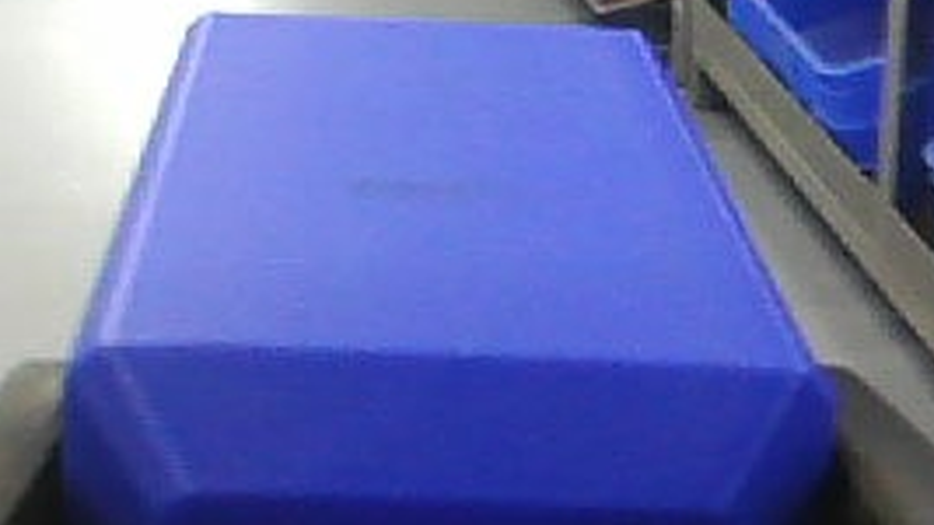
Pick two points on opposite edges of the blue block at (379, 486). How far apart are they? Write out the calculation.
True span ≈ 4.5 cm
Endpoints: (68, 486), (820, 486)
Span in the image = 820 - 68 = 752 px
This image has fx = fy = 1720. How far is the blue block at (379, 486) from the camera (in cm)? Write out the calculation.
Depth = focal length * true span / span in the image = 1720 * 4.5 / 752 = 10.3 cm
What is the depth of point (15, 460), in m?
0.10
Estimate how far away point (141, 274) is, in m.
0.11
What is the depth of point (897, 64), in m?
1.82
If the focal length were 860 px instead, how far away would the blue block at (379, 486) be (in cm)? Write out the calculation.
Depth = focal length * true span / span in the image = 860 * 4.5 / 752 = 5.1 cm
